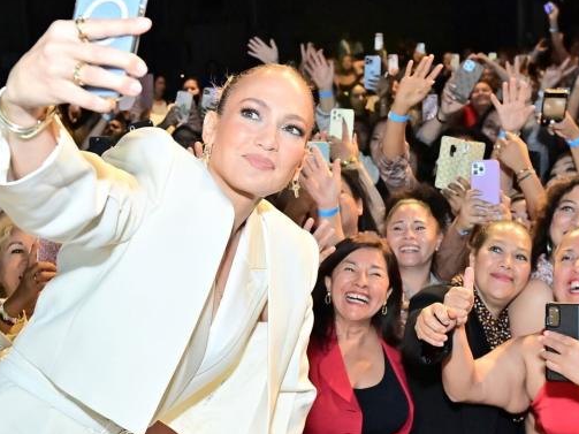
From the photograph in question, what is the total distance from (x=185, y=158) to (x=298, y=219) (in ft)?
7.51

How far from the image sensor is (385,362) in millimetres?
3610

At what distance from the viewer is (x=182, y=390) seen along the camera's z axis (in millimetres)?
2574

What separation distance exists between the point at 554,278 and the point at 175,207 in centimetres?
149

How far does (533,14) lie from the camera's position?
18129 mm

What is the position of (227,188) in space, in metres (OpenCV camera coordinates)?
(-0.14, -0.07, 2.51)

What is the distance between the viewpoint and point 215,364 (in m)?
2.62

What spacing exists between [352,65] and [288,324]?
688cm

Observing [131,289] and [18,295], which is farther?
[18,295]

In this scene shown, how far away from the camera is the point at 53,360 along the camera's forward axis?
7.42 feet

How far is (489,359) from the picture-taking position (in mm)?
3377

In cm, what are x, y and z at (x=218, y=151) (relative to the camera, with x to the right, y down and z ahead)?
(-16, -15, 252)

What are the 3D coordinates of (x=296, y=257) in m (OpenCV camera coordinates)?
(0.02, 0.10, 2.78)

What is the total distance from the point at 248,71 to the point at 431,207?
2.13 metres

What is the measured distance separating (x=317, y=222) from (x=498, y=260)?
1151mm

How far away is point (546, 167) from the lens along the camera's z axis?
6.55 metres

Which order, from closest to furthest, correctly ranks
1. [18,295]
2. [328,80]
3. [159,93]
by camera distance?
[18,295] < [328,80] < [159,93]

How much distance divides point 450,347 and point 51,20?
9.54 metres

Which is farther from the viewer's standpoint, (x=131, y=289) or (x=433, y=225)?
(x=433, y=225)

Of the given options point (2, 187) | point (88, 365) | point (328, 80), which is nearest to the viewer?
point (2, 187)

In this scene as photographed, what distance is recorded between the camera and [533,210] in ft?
14.9

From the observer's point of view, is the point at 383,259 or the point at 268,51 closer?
the point at 383,259

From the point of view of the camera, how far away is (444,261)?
4.36 metres
